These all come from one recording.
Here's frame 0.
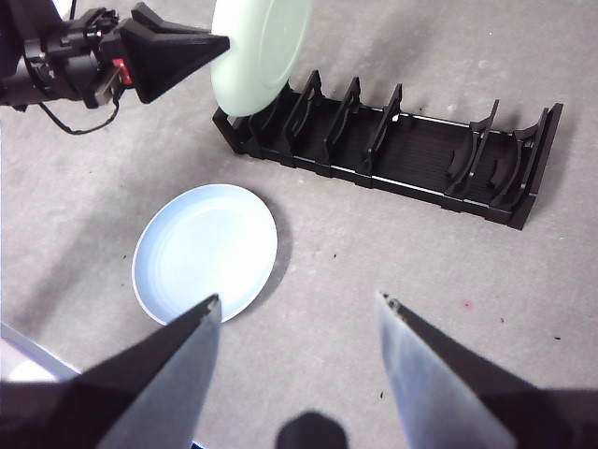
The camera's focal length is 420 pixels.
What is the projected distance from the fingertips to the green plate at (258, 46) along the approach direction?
29.9 centimeters more.

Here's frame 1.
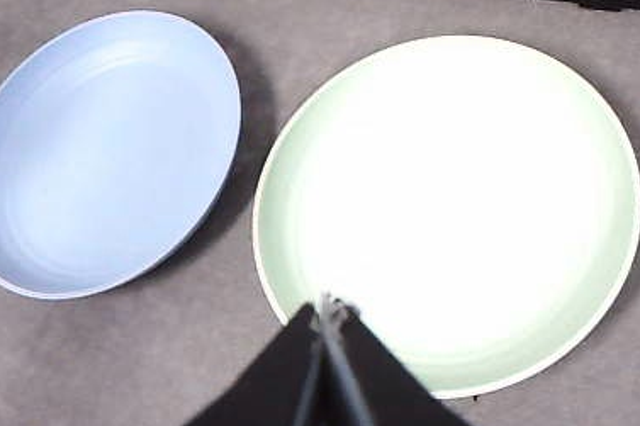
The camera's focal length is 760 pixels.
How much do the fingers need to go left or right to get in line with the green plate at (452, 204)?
Probably 6.6 centimeters to the right.

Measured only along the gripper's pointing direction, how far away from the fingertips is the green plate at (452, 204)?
26.7 centimeters ahead.

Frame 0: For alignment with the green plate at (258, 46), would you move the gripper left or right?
Left!

